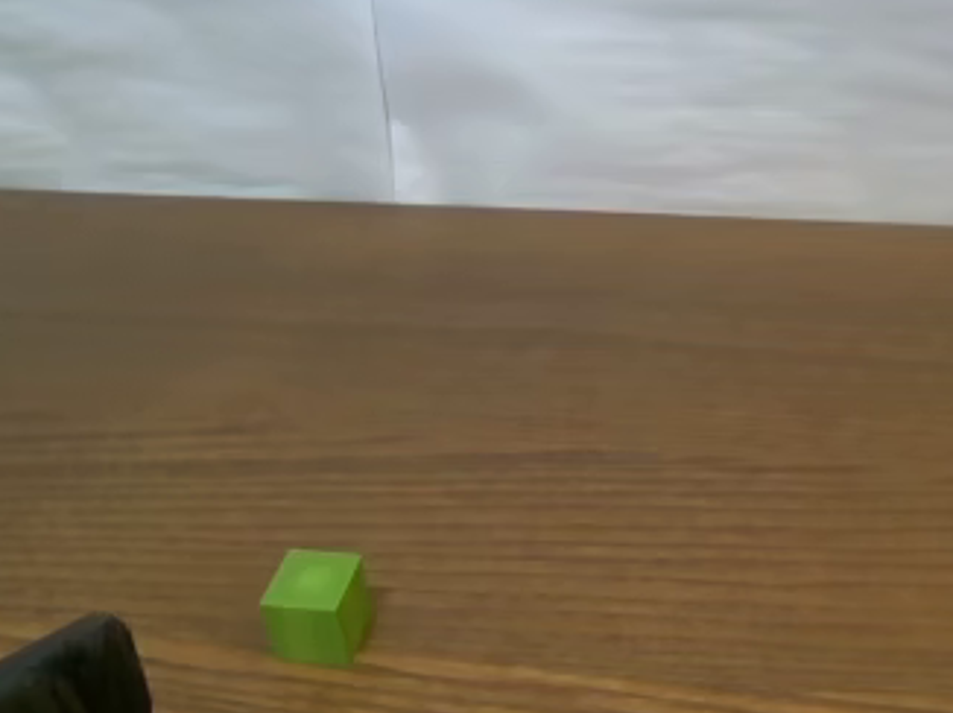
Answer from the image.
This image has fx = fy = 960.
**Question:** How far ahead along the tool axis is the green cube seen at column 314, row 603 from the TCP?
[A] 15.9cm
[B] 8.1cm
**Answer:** [A] 15.9cm

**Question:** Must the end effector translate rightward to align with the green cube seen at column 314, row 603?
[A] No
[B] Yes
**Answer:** [A] No

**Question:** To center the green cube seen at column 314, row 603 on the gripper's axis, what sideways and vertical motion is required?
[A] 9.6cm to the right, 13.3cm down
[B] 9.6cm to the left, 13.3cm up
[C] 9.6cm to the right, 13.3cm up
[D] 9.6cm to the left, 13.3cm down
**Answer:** [D] 9.6cm to the left, 13.3cm down

